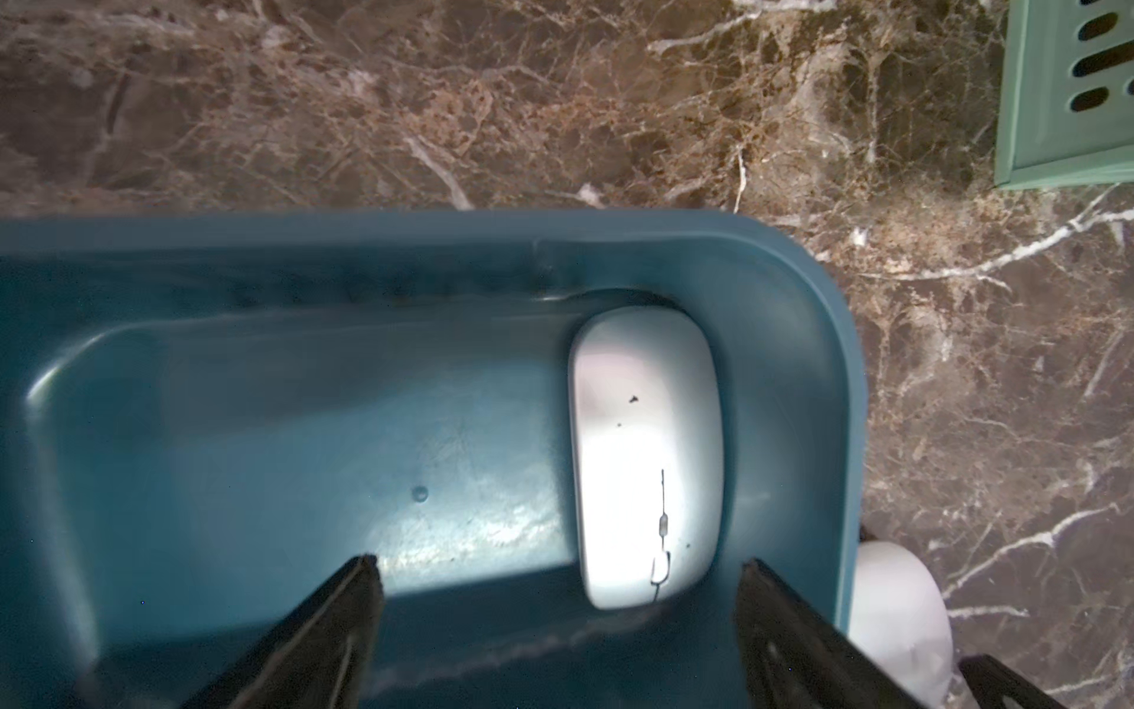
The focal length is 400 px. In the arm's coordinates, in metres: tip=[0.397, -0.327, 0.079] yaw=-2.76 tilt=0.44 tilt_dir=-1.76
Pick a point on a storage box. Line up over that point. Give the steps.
Storage box: pixel (797, 295)
Spot straight below the gripper: (516, 479)
Error right in the picture ≈ 0.061 m
Error up in the picture ≈ 0.063 m
Picture right, in the arm's axes = (cos(yaw), sin(yaw)) = (cos(-2.76), sin(-2.76)) = (-0.928, -0.372)
Picture up, in the arm's axes = (-sin(yaw), cos(yaw)) = (0.372, -0.928)
Move = error right * picture right + error up * picture up = 0.061 * (-0.928, -0.372) + 0.063 * (0.372, -0.928) = (-0.033, -0.081) m
New position = tip + move = (0.397, -0.327) + (-0.033, -0.081) = (0.364, -0.408) m
Length of the move = sqrt((-0.033)^2 + (-0.081)^2) = 0.087 m
Lined up already (within 0.02 m)? 0.087 >= 0.02, so no
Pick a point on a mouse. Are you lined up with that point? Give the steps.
Mouse: pixel (644, 454)
Spot straight below the gripper: (516, 479)
Error right in the picture ≈ 0.041 m
Error up in the picture ≈ 0.014 m
Picture right, in the arm's axes = (cos(yaw), sin(yaw)) = (cos(-2.76), sin(-2.76)) = (-0.928, -0.372)
Picture up, in the arm's axes = (-sin(yaw), cos(yaw)) = (0.372, -0.928)
Move = error right * picture right + error up * picture up = 0.041 * (-0.928, -0.372) + 0.014 * (0.372, -0.928) = (-0.033, -0.028) m
New position = tip + move = (0.397, -0.327) + (-0.033, -0.028) = (0.364, -0.355) m
Length of the move = sqrt((-0.033)^2 + (-0.028)^2) = 0.043 m
Lined up (within 0.02 m)? 0.043 >= 0.02, so no
